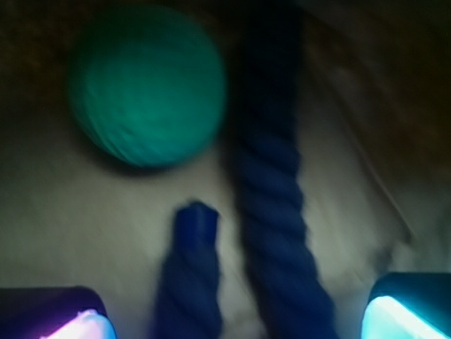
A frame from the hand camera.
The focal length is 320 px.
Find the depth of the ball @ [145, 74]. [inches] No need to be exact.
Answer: 3 inches
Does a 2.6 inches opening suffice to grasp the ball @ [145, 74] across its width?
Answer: Yep
